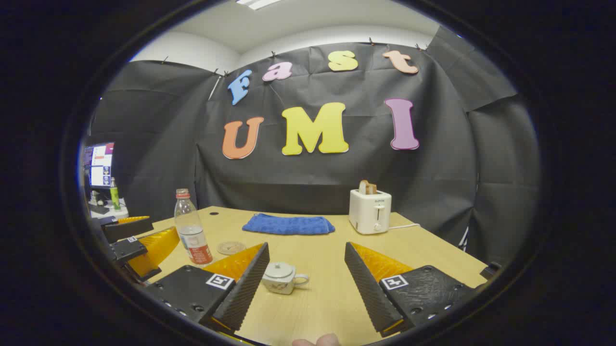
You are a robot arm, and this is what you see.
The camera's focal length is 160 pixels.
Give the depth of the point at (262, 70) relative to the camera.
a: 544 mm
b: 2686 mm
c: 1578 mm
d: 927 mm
d
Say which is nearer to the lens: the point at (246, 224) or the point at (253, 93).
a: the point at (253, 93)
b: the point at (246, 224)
b
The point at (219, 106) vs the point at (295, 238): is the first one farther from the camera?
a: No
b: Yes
b
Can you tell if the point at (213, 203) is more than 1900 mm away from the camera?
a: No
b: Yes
a
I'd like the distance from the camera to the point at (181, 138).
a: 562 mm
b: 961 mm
b
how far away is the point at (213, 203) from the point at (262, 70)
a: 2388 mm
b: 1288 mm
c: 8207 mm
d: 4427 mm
b
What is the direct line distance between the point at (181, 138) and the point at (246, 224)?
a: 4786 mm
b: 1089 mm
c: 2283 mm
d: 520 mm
b
